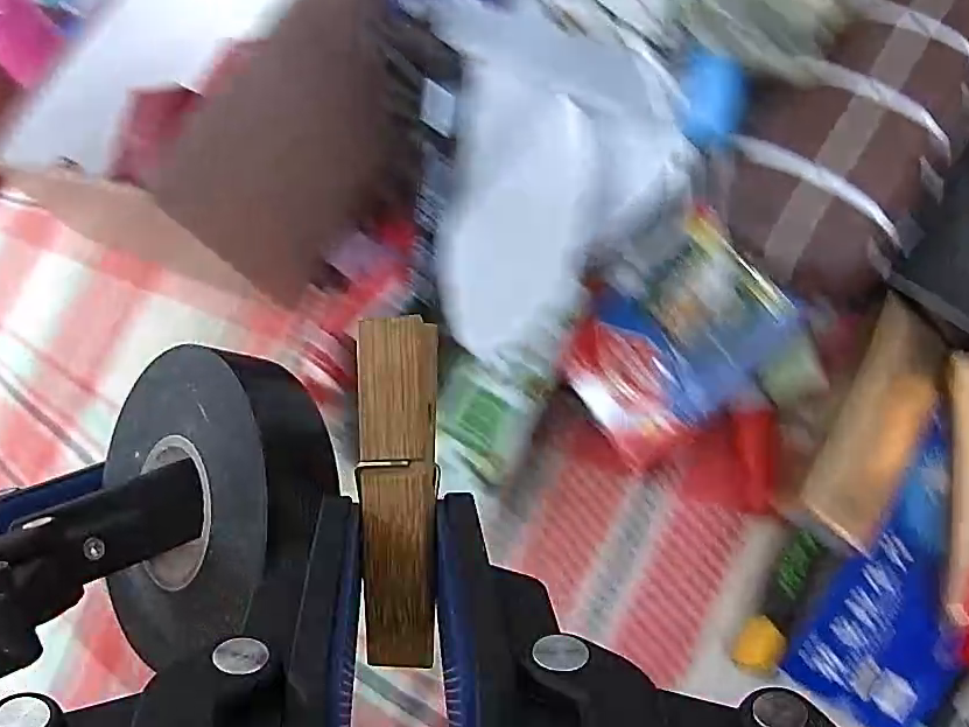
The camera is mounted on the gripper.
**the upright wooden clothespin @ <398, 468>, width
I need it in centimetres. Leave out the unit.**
1.3

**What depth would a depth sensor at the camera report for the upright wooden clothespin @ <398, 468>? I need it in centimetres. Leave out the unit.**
11.2

